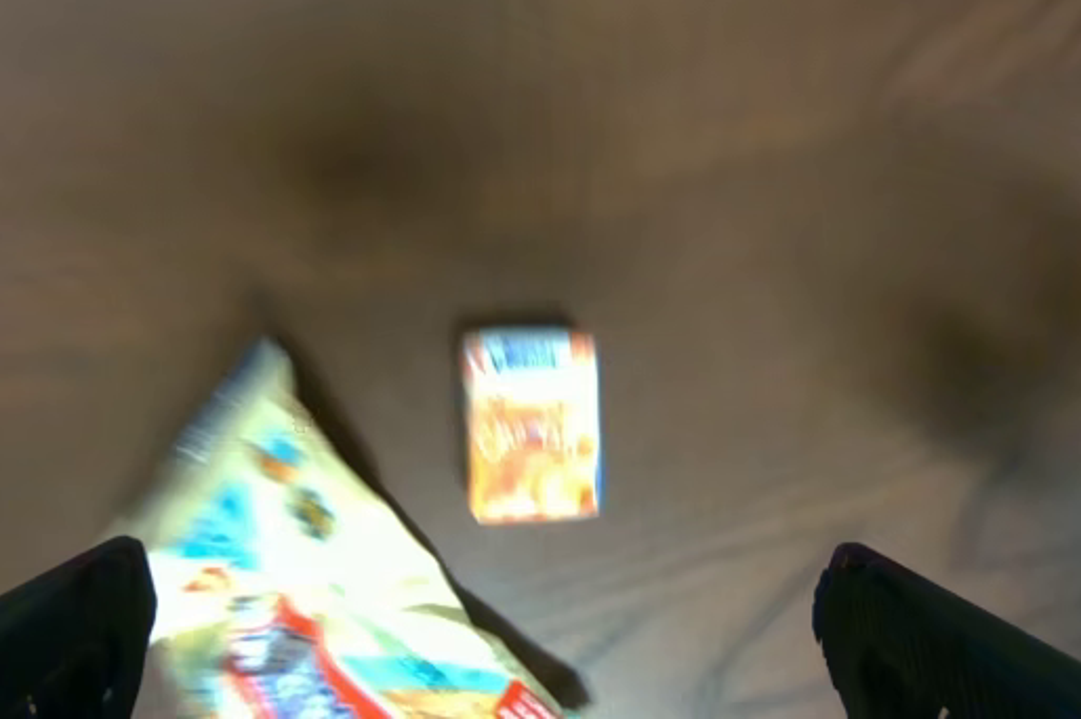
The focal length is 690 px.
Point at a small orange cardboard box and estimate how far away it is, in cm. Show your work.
Location: (531, 425)
Edge pixels: (466, 426), (600, 419)
Size in the image = √((600 − 466)² + (426 − 419)²) = 134 px
Actual size ≈ 5.2 cm
Depth = focal length × actual size ÷ size in the image = 690 × 5.2 ÷ 134 = 26.8 cm
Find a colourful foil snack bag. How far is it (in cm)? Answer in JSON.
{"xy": [301, 581], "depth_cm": 25.0}
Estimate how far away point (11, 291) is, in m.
0.277
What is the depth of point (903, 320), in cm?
31.4
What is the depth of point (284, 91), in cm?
29.7
